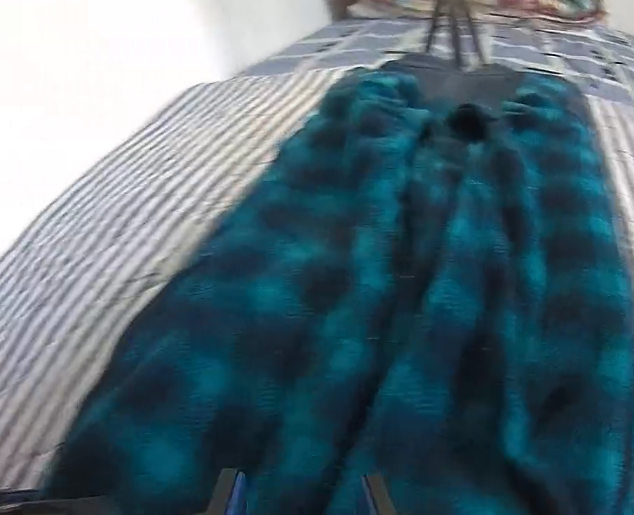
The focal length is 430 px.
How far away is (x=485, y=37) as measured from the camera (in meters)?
0.850

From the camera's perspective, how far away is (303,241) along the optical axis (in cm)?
27.4

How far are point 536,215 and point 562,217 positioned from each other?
0.063ft

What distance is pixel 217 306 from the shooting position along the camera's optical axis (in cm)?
24.4

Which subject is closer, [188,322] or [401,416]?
[401,416]

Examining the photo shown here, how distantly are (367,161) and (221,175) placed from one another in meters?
0.192

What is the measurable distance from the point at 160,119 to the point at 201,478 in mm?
613

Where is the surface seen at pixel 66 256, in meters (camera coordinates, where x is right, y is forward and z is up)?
(-0.262, 0.408, 0.014)

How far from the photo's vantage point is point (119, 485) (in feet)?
0.570

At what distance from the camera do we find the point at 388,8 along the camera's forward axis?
3.543 ft

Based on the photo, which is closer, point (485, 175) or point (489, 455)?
point (489, 455)

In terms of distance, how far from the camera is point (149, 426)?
19.4cm

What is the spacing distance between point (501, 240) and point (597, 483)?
0.498 ft

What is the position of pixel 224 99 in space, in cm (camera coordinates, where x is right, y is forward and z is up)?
(-13.8, 64.6, 25.5)

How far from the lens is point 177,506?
0.168 meters

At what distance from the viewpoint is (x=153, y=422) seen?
0.196 metres

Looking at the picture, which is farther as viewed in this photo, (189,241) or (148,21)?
(148,21)

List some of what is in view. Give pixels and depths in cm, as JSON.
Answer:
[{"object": "black tripod", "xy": [453, 22], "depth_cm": 55.0}]
